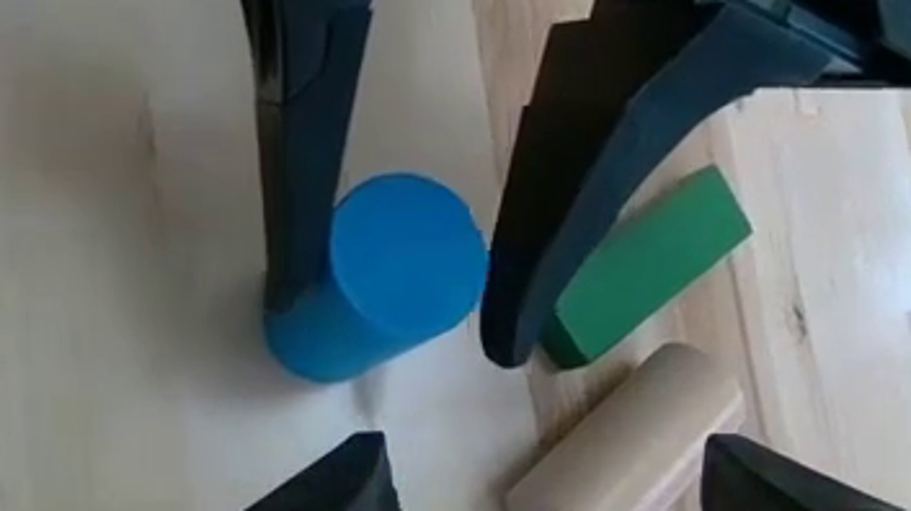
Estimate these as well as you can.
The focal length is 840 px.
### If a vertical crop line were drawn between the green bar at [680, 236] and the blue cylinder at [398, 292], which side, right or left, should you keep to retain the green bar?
right

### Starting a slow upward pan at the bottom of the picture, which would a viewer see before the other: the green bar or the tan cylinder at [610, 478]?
the tan cylinder

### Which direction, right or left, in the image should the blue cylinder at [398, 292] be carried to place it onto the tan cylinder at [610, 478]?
right

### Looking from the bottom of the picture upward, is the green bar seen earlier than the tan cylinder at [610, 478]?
no

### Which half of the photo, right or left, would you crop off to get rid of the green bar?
right

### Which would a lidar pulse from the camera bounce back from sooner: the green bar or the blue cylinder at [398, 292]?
the blue cylinder

